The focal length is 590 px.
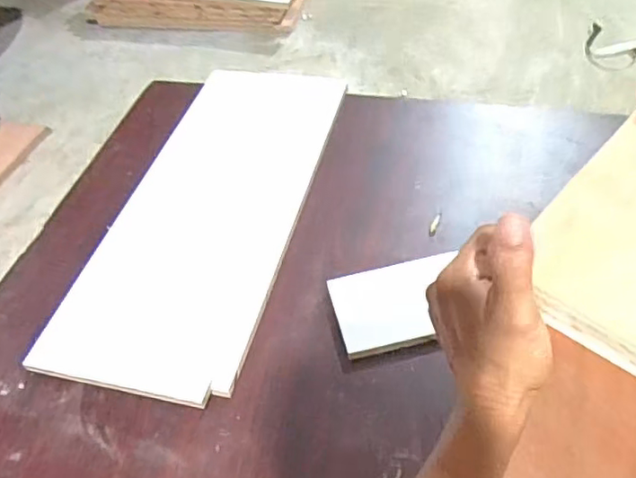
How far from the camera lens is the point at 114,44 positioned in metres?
1.625

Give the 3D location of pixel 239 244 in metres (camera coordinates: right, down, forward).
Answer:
(-0.141, 0.010, 1.054)

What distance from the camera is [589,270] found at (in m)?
0.335

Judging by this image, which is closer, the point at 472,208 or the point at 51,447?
the point at 51,447

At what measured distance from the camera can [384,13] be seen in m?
1.644

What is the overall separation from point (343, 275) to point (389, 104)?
51.6cm

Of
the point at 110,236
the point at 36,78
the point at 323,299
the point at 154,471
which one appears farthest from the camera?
the point at 36,78

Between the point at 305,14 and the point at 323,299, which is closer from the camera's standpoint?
the point at 323,299

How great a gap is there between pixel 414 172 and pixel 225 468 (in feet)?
2.181

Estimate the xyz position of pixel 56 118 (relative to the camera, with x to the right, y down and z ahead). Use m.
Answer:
(-0.636, -0.293, 1.429)

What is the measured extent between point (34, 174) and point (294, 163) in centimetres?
56.9

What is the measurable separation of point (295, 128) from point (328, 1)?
2.020ft

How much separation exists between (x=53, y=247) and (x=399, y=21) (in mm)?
1092

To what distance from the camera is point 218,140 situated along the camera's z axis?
4.053 feet

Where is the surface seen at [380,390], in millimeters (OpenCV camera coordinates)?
(92, 223, 867)

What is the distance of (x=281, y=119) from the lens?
1.294 metres

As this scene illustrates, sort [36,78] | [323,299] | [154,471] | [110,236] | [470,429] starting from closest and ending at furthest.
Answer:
[470,429]
[154,471]
[323,299]
[110,236]
[36,78]

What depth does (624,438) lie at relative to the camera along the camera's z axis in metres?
0.346

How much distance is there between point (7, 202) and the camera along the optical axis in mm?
1208

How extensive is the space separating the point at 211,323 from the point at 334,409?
24.3 centimetres

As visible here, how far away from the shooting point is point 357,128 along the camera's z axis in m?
1.283

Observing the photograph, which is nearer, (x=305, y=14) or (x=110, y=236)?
(x=110, y=236)

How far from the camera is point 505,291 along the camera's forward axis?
0.319m
